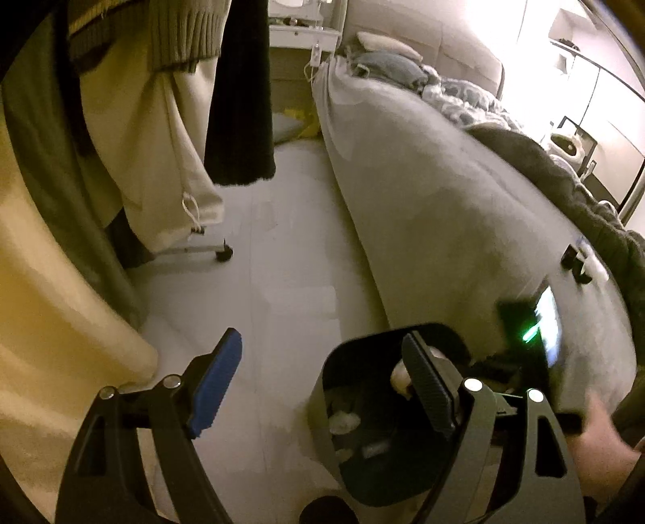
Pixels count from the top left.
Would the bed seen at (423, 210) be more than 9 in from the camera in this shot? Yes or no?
Yes
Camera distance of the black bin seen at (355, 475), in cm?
35.5 cm
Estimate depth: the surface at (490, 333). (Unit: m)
0.261 m
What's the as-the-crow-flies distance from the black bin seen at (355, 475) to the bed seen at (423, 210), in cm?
53.2 cm
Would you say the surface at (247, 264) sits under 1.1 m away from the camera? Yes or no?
Yes
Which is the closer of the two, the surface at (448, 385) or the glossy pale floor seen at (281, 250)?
The surface at (448, 385)
